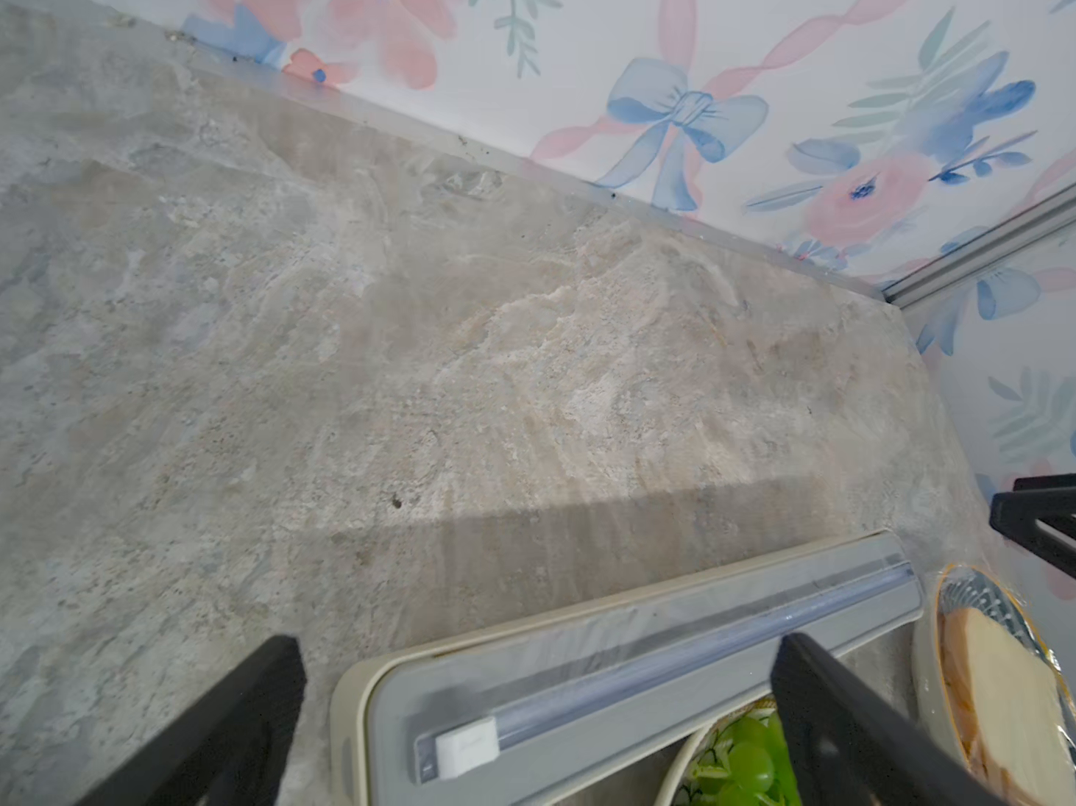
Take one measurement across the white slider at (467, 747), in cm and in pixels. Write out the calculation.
True size ≈ 1.9 cm
Edge pixels: (436, 760), (498, 736)
Size in the image = √((498 − 436)² + (760 − 736)²) = 66 px
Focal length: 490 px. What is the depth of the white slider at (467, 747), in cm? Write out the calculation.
Distance = focal length × true size ÷ size in the image = 490 × 1.9 ÷ 66 = 14.1 cm
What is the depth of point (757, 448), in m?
0.391
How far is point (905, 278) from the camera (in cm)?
70.5
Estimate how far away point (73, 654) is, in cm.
16.3
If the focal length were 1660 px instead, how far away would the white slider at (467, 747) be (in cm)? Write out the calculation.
Distance = focal length × true size ÷ size in the image = 1660 × 1.9 ÷ 66 = 47.8 cm
